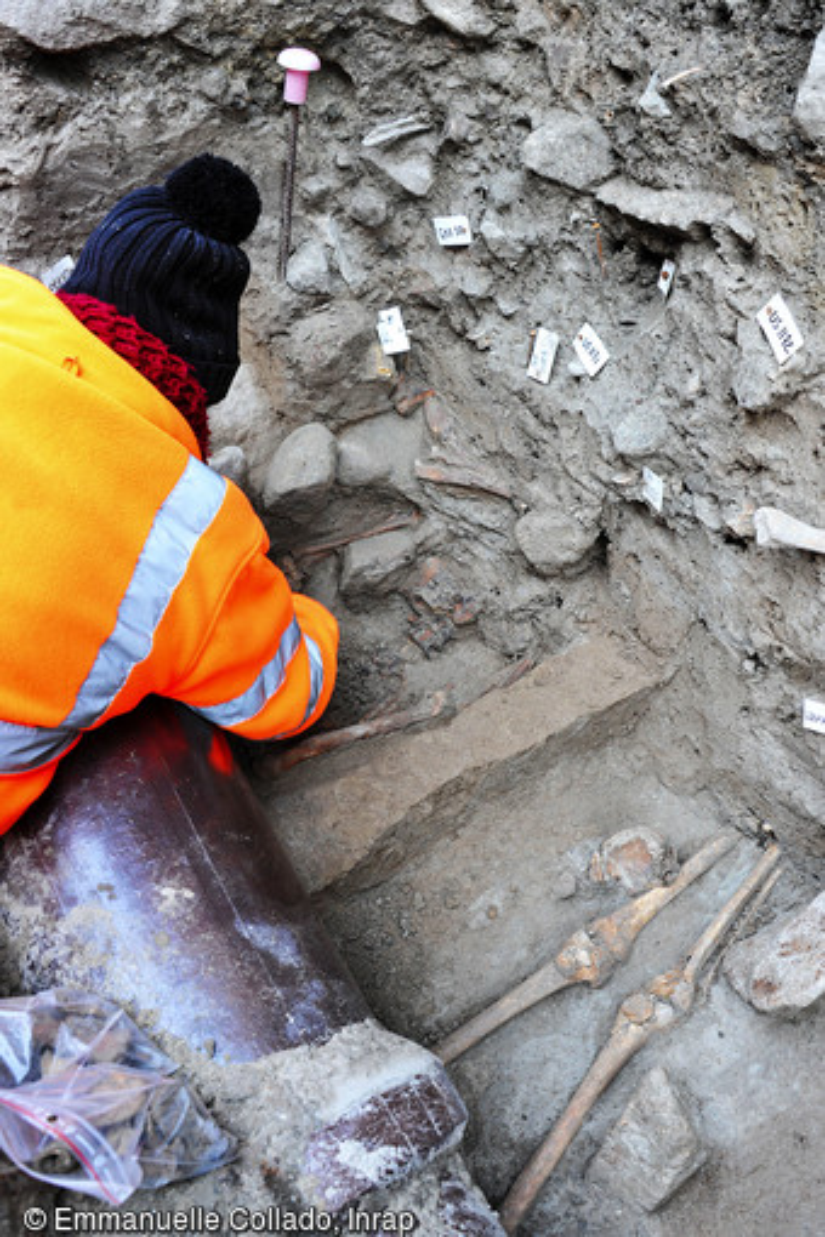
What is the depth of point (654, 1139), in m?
2.160
